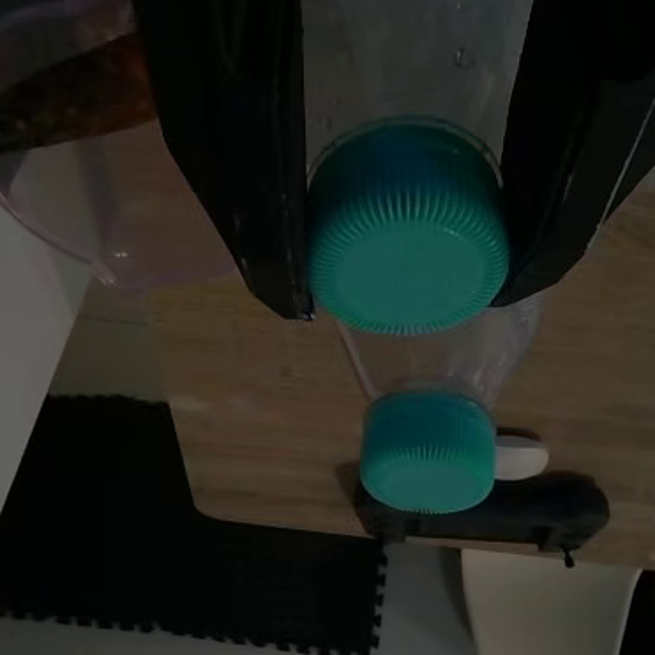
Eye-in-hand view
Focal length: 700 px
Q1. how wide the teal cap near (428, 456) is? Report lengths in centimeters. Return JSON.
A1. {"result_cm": 2.7}

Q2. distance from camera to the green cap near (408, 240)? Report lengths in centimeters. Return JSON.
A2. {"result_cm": 8.7}

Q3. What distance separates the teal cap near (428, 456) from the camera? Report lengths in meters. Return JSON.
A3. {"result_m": 0.144}

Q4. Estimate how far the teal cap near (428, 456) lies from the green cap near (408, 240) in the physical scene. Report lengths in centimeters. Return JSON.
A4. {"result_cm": 6.6}

